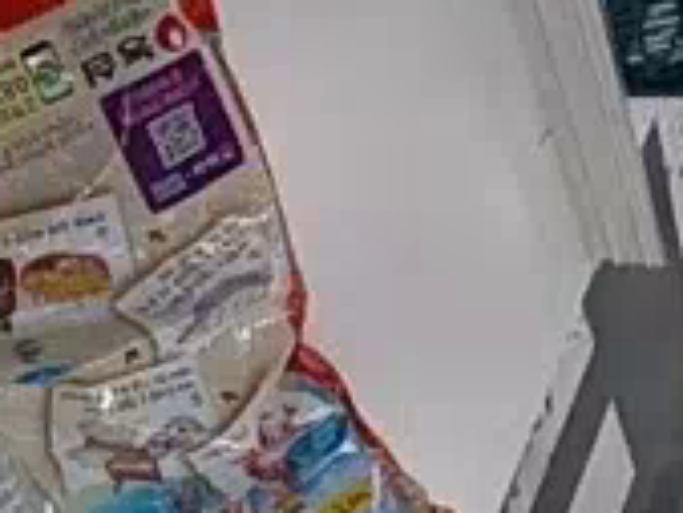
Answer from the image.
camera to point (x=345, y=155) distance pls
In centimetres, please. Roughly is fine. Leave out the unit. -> 36
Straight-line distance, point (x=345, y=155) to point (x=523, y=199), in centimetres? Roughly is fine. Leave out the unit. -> 17
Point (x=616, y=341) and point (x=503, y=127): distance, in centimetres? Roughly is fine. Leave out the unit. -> 279
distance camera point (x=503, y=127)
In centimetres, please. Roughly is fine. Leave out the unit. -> 48
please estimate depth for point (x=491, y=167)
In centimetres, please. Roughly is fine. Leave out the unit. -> 47
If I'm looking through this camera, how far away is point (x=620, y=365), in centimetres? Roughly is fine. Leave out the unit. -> 318
